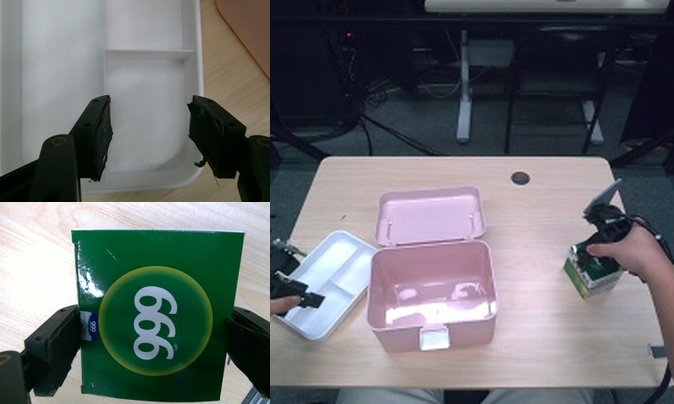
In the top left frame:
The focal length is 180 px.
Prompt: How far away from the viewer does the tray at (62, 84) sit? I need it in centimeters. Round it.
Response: About 16 centimeters

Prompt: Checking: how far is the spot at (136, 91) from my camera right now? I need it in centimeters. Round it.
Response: About 17 centimeters

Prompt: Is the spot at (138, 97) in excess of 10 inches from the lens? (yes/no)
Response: No

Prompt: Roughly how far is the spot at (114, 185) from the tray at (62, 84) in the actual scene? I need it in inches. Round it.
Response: About 4 inches

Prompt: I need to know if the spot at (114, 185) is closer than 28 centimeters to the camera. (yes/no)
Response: Yes

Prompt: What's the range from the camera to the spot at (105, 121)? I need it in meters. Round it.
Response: About 0.09 meters

